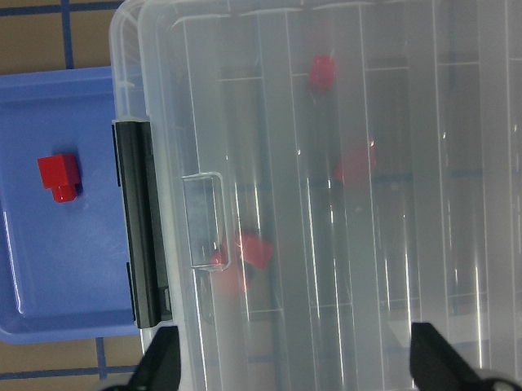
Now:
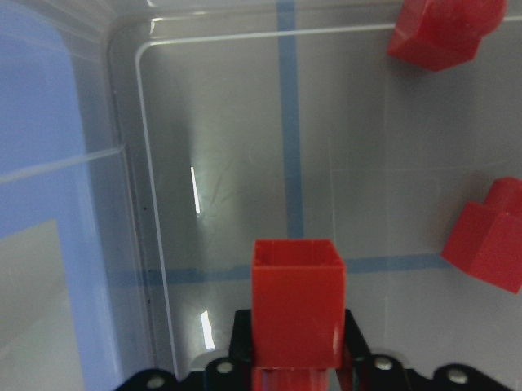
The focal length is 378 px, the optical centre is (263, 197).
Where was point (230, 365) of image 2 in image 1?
on the gripper
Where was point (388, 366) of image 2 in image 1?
on the gripper
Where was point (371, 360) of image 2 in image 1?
on the gripper
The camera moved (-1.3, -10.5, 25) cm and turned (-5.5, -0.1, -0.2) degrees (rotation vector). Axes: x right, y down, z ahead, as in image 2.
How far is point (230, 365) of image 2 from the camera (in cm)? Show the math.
Same point in image 1: it moves with the camera, so can't triangulate
Estimated depth ≈ 11.3 cm
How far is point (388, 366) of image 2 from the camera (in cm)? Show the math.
Same point in image 1: it moves with the camera, so can't triangulate
Estimated depth ≈ 11.1 cm
